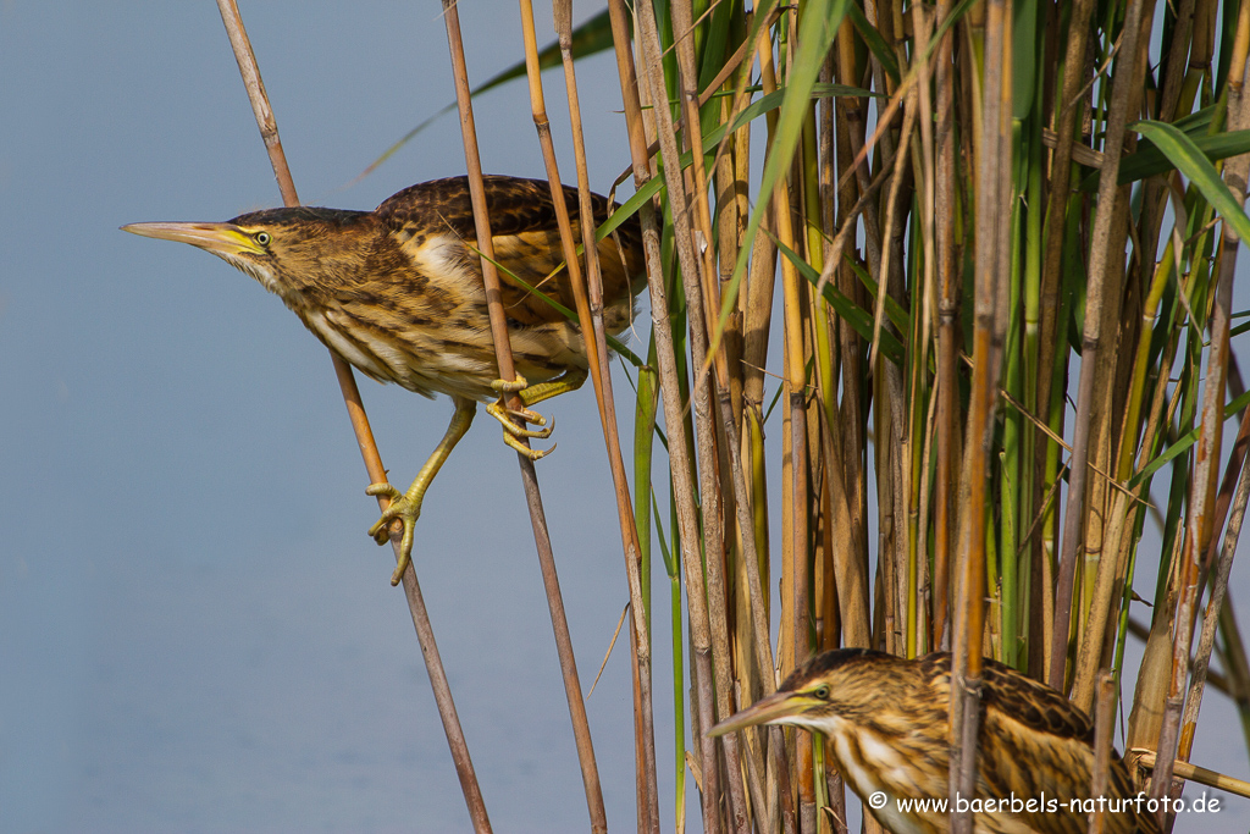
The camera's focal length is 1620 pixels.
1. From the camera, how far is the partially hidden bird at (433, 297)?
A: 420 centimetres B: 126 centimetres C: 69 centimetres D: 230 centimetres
C
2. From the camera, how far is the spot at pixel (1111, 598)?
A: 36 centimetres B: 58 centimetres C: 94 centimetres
B
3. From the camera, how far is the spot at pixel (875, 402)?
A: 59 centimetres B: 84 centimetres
A
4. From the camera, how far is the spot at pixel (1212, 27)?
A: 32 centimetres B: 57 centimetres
B
